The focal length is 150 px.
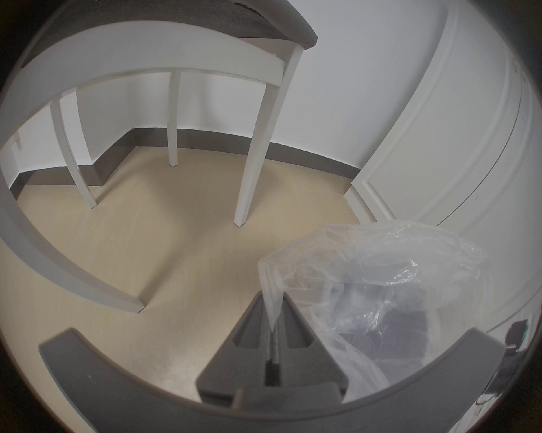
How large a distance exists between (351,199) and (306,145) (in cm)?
35.7

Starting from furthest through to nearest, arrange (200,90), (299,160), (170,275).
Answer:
(299,160) → (200,90) → (170,275)

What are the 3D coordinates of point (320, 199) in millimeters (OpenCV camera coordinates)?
(224, -81, 643)

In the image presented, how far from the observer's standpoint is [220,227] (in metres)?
0.399

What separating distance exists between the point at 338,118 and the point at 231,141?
51.9 centimetres

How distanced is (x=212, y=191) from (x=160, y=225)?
0.658 ft

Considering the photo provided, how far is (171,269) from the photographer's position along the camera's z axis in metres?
0.287

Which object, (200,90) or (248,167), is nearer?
(248,167)

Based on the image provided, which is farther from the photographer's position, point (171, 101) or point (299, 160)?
point (299, 160)

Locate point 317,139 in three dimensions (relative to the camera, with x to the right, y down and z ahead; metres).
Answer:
(0.238, -0.391, 0.670)

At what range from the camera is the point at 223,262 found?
13.43 inches

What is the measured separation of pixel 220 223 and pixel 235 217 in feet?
0.157

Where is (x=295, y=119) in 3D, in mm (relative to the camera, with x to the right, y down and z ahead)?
(110, -437, 577)

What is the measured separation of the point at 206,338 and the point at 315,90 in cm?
86.9

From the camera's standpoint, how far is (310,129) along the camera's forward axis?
2.043 ft

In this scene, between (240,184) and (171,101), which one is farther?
(240,184)

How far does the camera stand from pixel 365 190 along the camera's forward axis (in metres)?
0.583

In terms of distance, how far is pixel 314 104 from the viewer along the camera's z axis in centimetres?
52.5

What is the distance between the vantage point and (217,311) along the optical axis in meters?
0.268

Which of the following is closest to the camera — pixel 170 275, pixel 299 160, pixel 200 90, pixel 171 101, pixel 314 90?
pixel 170 275

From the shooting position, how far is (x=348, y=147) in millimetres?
721

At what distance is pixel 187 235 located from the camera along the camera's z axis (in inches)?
13.85

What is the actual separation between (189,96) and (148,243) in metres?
0.551
